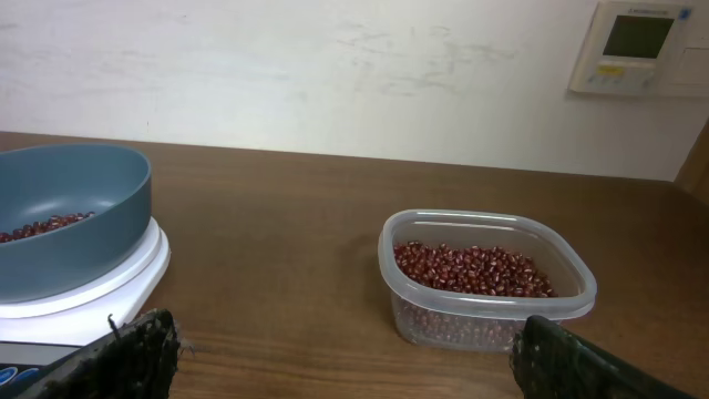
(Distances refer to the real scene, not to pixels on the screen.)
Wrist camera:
Measured point to point, the spot at (x=536, y=174) and the spot at (x=60, y=338) are 653 millimetres apart.
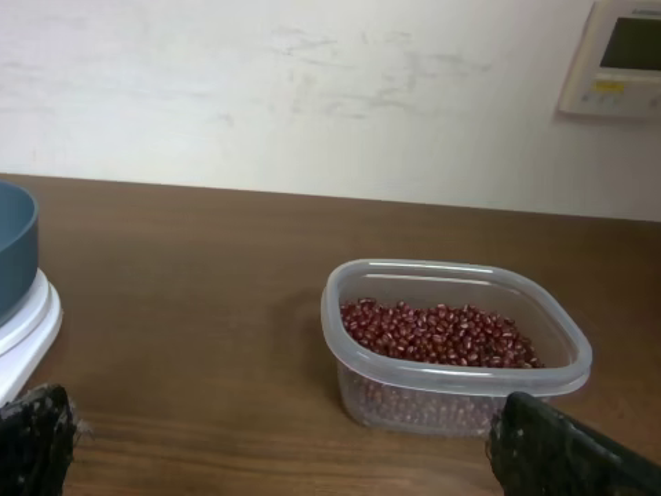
Measured point to point, the spot at (x=298, y=318) and the spot at (x=73, y=291) are 205 millimetres apart.
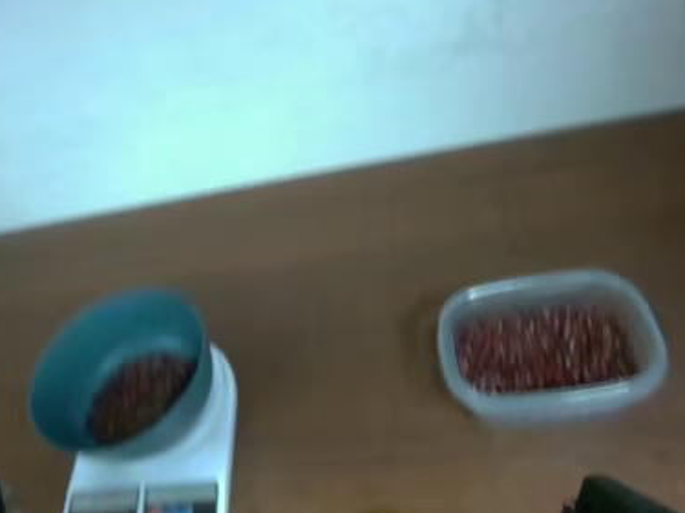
Measured point to point, the spot at (x=190, y=13) and the spot at (x=525, y=391) are 503 millimetres apart.
